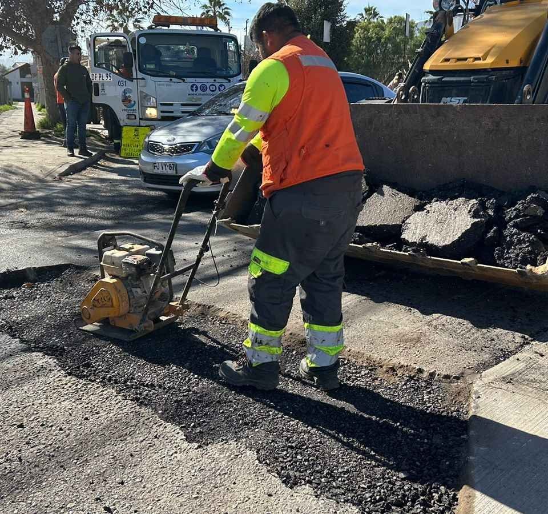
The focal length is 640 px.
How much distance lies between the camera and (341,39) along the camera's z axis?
30.3 metres

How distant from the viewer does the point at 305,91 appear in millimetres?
3209

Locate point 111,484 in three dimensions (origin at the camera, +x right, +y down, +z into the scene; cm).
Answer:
(-70, 97, 273)

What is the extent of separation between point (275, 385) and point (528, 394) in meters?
1.34

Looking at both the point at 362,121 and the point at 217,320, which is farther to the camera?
the point at 362,121

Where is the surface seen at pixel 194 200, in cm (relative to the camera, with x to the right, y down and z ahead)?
(-112, -79, 901)

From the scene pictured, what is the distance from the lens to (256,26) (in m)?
3.46

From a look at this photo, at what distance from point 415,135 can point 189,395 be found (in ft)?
9.91

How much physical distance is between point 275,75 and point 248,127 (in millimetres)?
286

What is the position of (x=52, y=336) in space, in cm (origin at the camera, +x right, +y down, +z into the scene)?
(-149, 53, 430)

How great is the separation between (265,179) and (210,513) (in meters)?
1.69

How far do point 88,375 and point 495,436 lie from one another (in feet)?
7.41

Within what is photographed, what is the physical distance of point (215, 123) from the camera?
892 cm

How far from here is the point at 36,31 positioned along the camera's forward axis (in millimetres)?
16453

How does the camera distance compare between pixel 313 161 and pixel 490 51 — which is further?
pixel 490 51

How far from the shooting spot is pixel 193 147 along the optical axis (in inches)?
336

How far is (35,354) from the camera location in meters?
4.02

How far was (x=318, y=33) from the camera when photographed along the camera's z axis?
29406 mm

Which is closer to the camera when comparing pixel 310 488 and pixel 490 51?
pixel 310 488

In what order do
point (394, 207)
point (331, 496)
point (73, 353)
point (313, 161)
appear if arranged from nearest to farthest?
point (331, 496), point (313, 161), point (73, 353), point (394, 207)

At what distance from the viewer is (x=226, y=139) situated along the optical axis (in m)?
3.33

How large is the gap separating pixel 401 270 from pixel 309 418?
246 centimetres

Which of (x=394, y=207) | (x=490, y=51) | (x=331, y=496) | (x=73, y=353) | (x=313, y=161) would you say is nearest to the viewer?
(x=331, y=496)
